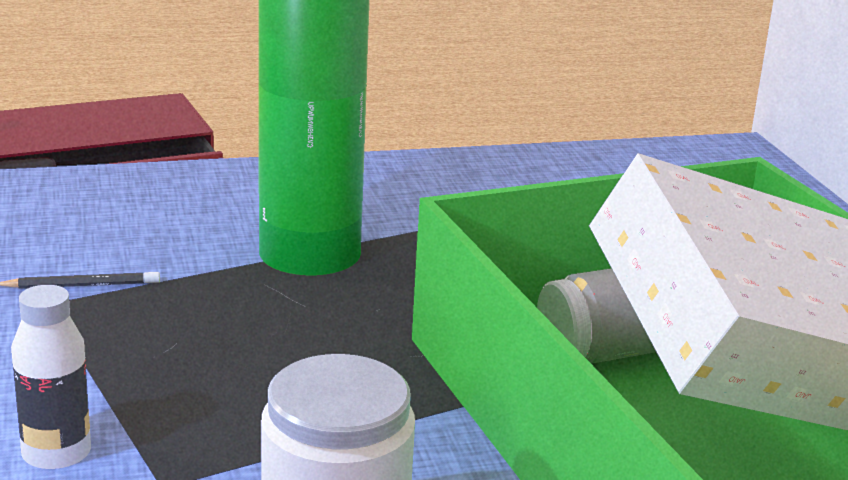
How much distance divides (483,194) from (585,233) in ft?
0.332

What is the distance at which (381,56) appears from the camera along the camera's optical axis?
4351 millimetres

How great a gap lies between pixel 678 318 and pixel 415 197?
505mm

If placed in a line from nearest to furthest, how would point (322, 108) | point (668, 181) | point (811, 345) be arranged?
1. point (811, 345)
2. point (668, 181)
3. point (322, 108)

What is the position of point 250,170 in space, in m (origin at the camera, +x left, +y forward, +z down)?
(0.170, 1.325, -0.068)

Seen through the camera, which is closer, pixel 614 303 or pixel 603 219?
pixel 603 219

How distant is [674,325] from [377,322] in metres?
0.311

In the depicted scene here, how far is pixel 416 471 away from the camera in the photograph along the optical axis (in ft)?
2.921

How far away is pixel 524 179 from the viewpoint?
52.75 inches

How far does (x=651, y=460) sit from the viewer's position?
2.374 ft

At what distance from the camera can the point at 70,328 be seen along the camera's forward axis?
0.848 metres

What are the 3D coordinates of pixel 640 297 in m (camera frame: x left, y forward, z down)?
(-0.137, 0.854, 0.036)

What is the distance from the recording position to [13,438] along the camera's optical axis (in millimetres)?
900

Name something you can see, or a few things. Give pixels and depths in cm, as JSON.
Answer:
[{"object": "jar", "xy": [338, 421], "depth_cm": 74.9}]

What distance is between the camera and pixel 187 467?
34.65 inches

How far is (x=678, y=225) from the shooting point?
836 mm

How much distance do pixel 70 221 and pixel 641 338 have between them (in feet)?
1.723
